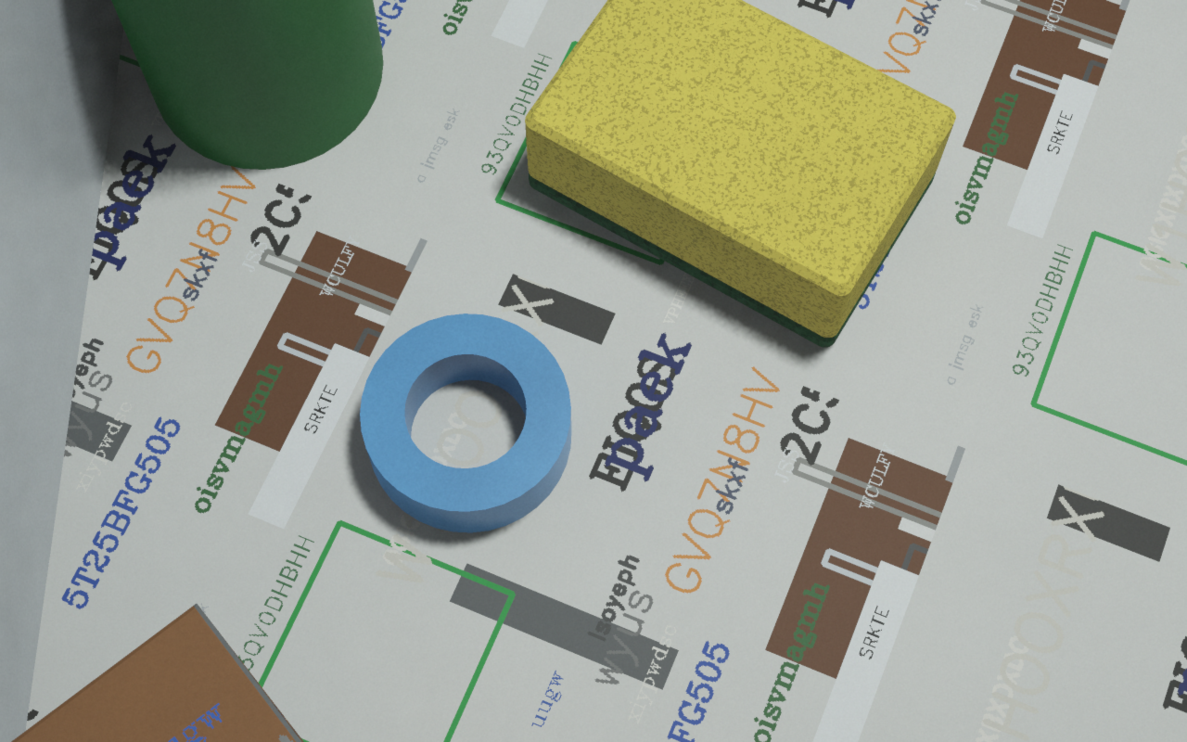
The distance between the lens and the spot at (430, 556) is 19.6 inches.
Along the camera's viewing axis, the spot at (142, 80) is 21.7 inches out.
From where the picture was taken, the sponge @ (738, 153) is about 19.6 inches away.
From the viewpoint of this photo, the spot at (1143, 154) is 21.4 inches away.
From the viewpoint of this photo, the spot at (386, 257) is 20.9 inches away.
